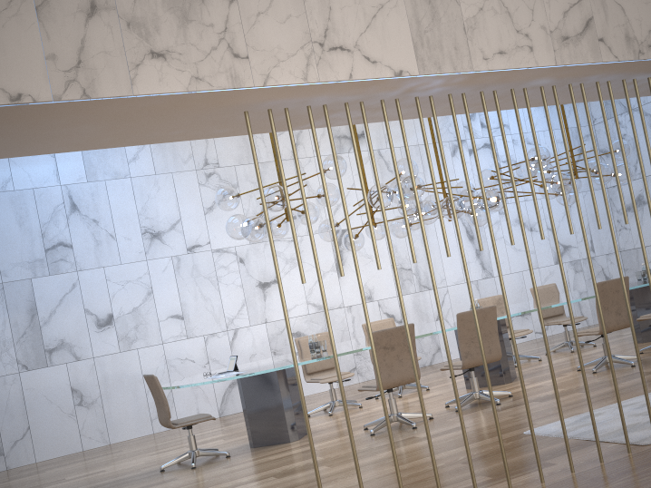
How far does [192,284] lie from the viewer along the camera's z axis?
12.1m

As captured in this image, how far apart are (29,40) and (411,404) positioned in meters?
6.69

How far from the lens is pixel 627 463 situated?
16.1 ft

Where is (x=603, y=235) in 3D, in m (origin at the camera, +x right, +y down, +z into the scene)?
(5.32, -0.16, 15.39)

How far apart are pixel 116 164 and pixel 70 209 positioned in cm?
96

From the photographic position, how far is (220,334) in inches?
477

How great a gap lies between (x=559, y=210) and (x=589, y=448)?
10.1 meters

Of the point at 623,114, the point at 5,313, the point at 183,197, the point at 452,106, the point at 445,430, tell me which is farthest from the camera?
the point at 623,114

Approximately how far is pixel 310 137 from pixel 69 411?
5661 mm

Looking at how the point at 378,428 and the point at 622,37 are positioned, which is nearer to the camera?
the point at 622,37

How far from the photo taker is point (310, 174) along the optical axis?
517 inches

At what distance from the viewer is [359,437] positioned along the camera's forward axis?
7762 mm

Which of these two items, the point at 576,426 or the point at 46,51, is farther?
the point at 576,426

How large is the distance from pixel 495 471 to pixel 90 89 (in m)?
3.55

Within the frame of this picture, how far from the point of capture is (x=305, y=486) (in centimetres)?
606

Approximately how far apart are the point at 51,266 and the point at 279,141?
404cm

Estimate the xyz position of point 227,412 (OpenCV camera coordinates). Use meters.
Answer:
(-1.48, 2.53, 11.98)

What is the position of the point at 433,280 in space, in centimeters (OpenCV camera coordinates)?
(64, 22, 476)

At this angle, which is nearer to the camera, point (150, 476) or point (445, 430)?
point (445, 430)

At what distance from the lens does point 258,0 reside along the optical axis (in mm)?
4275

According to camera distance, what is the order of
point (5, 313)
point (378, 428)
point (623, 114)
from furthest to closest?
point (623, 114) > point (5, 313) > point (378, 428)

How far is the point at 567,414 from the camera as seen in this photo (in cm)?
688

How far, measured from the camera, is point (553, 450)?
5646mm
